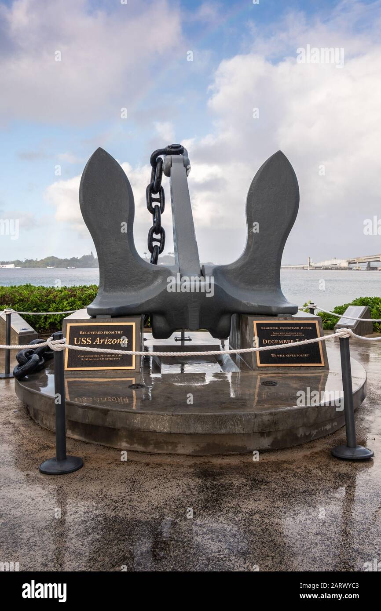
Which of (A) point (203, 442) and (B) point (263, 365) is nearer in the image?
(A) point (203, 442)

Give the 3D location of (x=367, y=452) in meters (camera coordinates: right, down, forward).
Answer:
(1.11, 0.92, 2.68)

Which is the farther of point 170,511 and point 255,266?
point 255,266

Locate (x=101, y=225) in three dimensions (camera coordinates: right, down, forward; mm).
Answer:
(-856, -767, 4129)

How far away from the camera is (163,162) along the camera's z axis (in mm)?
5055

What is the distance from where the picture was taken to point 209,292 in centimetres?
403

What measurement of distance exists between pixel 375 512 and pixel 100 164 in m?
3.53

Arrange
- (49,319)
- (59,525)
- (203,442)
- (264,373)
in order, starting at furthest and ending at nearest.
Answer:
(49,319), (264,373), (203,442), (59,525)

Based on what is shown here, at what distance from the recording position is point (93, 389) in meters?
3.28

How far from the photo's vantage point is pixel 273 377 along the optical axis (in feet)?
12.1

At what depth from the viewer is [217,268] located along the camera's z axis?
4297mm

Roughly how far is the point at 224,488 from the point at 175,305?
206cm

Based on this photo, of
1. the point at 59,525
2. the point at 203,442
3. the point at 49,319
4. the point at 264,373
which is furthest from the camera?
the point at 49,319

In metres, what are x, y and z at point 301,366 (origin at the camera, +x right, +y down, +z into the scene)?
(1.02, 0.56, 3.93)

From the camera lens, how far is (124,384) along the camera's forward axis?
11.3ft

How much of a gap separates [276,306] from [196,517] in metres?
2.51

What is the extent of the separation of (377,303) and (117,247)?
22.0ft

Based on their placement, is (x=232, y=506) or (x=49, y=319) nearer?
(x=232, y=506)

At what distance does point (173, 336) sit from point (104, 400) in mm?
3343

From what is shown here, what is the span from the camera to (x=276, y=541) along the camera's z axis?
6.00ft

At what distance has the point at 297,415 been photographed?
9.21 feet

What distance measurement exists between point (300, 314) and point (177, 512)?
283cm

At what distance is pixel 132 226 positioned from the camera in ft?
14.0
